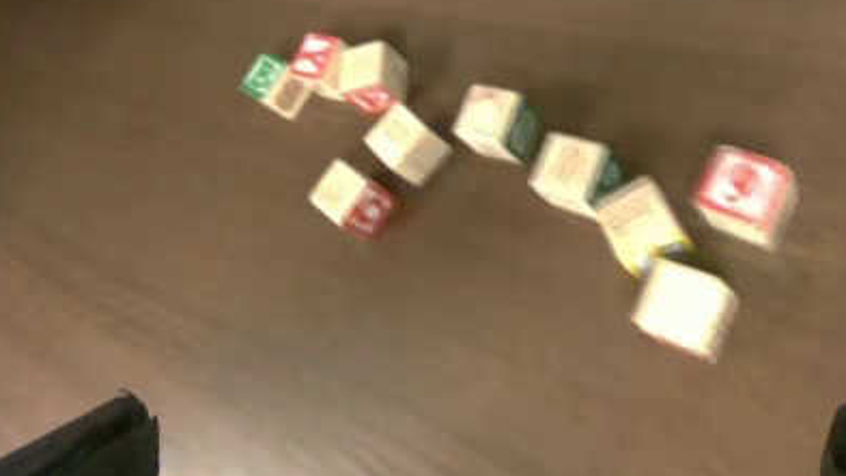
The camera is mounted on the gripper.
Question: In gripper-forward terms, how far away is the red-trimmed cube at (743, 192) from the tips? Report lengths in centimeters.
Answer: 19.4cm

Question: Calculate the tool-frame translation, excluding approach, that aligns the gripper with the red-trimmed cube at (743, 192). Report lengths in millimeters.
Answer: Right by 107mm / down by 55mm

